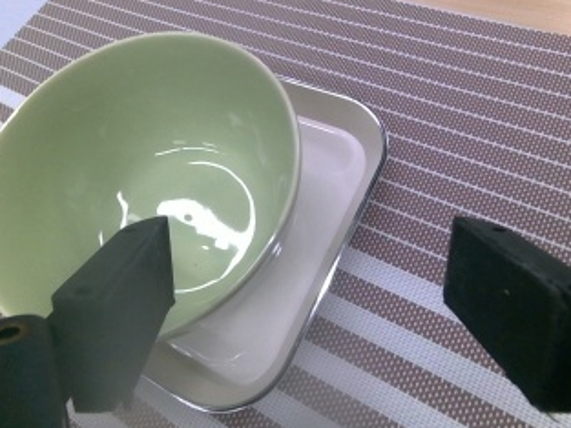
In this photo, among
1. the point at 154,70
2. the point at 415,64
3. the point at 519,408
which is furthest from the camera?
the point at 415,64

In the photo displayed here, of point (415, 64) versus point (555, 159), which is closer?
point (555, 159)

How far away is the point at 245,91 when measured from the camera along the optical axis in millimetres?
159

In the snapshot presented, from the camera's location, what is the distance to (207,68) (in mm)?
162

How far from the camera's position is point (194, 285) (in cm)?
18.3

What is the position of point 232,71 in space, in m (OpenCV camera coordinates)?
(-0.021, -0.056, 0.156)

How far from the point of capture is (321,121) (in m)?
0.206

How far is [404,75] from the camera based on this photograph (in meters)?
0.215

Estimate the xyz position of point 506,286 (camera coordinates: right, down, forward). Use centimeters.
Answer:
(4.4, 1.5, 8.0)

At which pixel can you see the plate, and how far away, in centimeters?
(327, 195), 19.1 centimeters

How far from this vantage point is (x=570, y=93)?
19.6 cm

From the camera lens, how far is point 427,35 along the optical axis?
0.224m

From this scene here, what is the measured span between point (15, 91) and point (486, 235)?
0.296 meters

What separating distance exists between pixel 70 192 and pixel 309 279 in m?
0.113

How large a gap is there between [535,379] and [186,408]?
0.446ft

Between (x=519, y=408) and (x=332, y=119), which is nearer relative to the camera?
(x=519, y=408)

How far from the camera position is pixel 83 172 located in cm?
17.8

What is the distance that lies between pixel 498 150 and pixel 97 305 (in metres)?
0.187

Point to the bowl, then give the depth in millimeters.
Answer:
(135, 161), 194 millimeters
